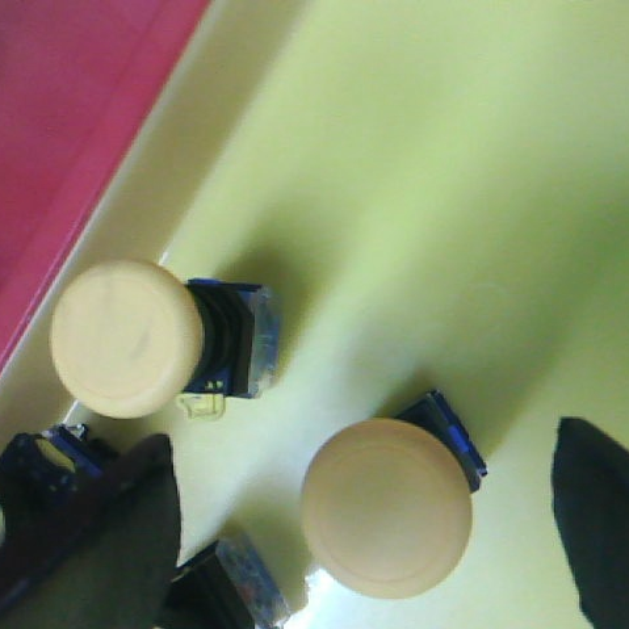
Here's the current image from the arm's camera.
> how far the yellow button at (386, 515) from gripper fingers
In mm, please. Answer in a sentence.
From the end effector fingertips to the yellow button at (386, 515) it is 30 mm.
